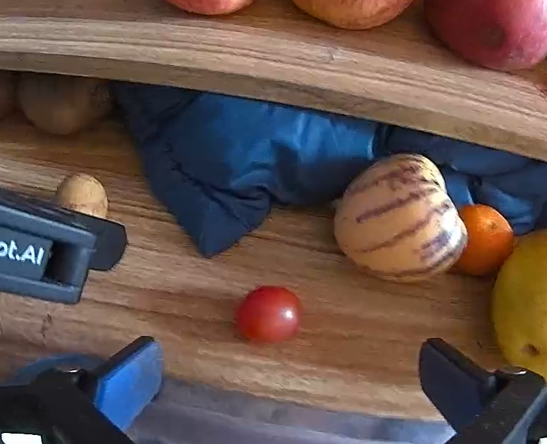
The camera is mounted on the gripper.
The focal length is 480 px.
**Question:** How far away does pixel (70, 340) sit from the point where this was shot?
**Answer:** The camera is 18.1 centimeters from pixel (70, 340).

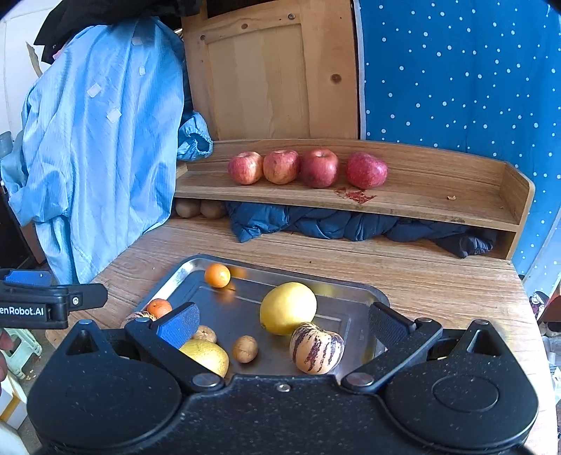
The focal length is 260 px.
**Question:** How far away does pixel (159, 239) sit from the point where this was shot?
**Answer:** The camera is 47.2 centimeters from pixel (159, 239).

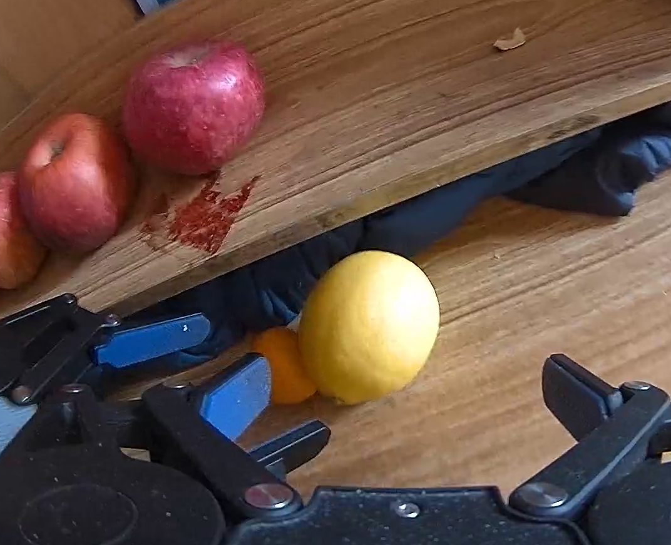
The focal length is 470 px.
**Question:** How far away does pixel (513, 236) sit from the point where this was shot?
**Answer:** The camera is 21.5 centimeters from pixel (513, 236).

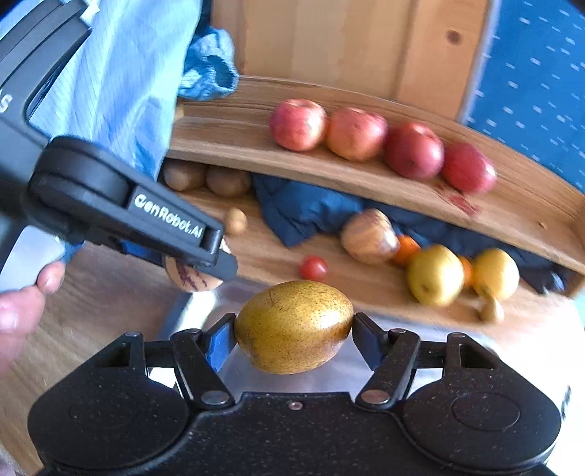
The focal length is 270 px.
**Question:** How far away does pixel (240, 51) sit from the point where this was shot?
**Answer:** The camera is 29.1 centimeters from pixel (240, 51).

